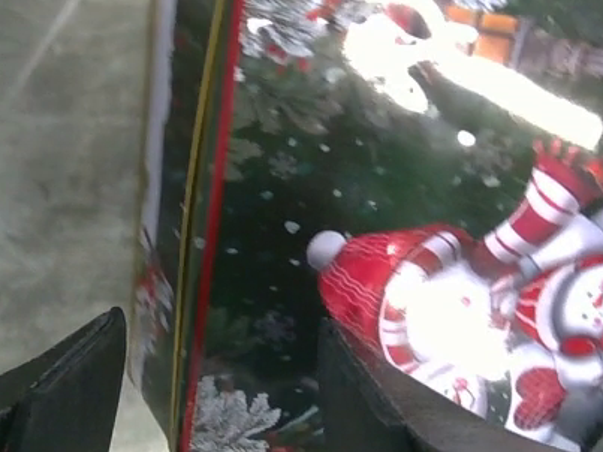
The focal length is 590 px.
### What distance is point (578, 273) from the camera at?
14.9 centimeters

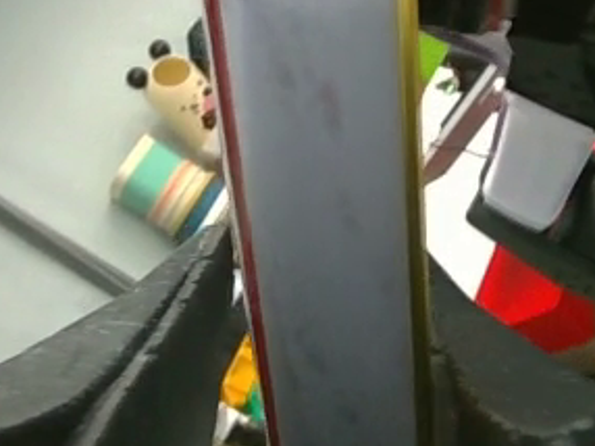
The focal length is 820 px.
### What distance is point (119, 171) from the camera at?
293.6 centimeters

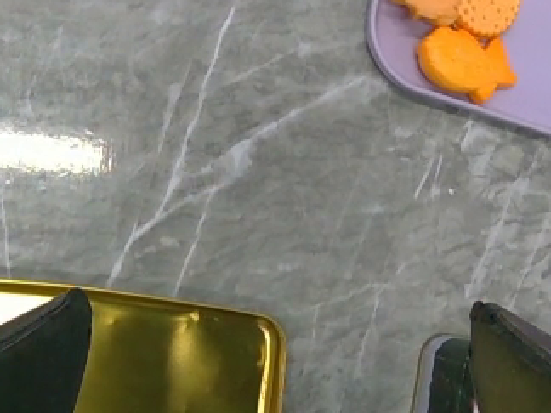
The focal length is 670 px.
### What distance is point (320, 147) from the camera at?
35.0 centimeters

